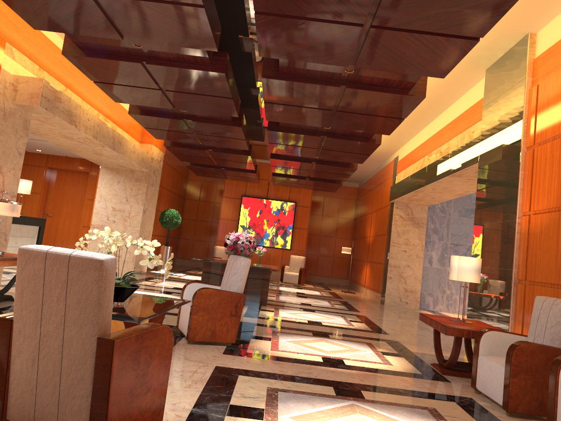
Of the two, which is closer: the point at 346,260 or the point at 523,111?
the point at 523,111

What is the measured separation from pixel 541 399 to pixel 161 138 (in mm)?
9314

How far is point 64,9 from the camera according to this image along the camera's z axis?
16.8 ft

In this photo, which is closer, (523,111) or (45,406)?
(45,406)

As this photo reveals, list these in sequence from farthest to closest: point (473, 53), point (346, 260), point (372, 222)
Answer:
point (346, 260)
point (372, 222)
point (473, 53)

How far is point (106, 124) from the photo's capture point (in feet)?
32.7

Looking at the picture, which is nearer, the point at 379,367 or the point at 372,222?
the point at 379,367

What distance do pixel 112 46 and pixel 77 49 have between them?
58 cm

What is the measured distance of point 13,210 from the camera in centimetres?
609

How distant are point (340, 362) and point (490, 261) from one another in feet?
8.80

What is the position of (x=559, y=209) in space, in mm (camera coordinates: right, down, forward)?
(2930, -10, 5222)

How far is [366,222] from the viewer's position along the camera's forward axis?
17.2m

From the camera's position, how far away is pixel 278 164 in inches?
506

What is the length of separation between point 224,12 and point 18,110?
3.44 metres

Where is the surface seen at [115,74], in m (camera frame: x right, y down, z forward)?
(-2.36, -1.95, 7.08)

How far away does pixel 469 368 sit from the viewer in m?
5.52

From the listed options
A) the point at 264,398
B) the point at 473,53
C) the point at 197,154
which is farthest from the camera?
the point at 197,154

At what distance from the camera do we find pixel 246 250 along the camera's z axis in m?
9.68

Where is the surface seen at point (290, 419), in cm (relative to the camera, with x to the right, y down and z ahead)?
(7, 137, 333)

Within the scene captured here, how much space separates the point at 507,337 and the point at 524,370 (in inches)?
25.6

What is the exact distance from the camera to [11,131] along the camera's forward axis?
287 inches

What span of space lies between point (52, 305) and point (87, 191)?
13.0m

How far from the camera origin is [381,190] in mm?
15047
